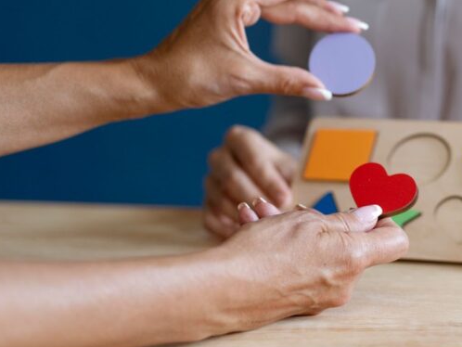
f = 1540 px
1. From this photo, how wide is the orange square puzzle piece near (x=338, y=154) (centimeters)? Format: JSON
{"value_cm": 4.7}
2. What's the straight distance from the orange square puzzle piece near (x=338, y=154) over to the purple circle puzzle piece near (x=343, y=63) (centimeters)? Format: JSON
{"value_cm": 7.9}
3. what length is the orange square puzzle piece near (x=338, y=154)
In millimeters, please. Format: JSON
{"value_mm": 68}
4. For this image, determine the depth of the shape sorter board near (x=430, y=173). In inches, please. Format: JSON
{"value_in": 51.4}
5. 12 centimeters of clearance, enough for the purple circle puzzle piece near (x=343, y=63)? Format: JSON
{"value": true}
